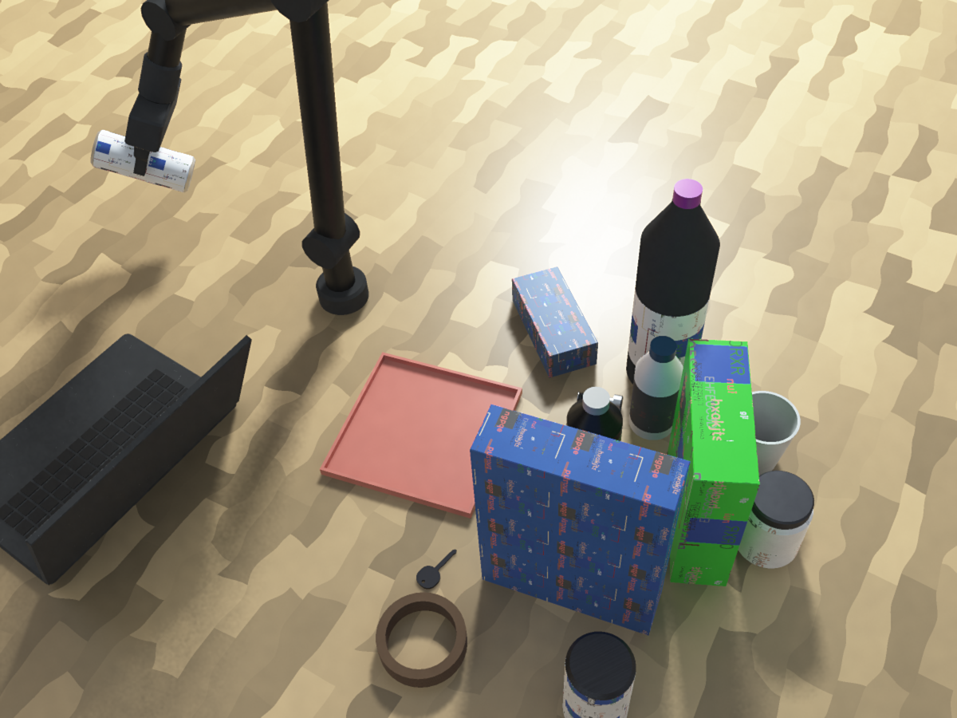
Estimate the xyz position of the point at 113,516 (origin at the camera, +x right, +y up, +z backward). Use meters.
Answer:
(-0.426, -0.184, -1.150)

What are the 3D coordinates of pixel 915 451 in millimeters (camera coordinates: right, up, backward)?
(528, -112, -1190)

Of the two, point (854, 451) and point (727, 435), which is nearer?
point (727, 435)

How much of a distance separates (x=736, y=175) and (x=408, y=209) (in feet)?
1.66

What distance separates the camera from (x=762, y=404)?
116.4cm

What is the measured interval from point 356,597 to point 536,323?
16.56 inches

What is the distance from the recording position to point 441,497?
117.7cm

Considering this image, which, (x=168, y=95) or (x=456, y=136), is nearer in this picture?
(x=168, y=95)

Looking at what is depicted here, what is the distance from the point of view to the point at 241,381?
3.975 feet

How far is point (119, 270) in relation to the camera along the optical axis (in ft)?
4.75

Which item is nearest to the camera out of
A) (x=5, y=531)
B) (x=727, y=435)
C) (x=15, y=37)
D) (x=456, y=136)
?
(x=727, y=435)

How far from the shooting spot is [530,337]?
132.5 centimetres

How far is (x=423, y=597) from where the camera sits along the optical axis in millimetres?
1075

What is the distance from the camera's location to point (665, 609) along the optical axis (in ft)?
3.54

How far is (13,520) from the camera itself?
3.850 ft

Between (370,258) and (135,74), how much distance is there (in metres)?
0.66

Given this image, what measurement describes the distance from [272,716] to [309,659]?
68 millimetres
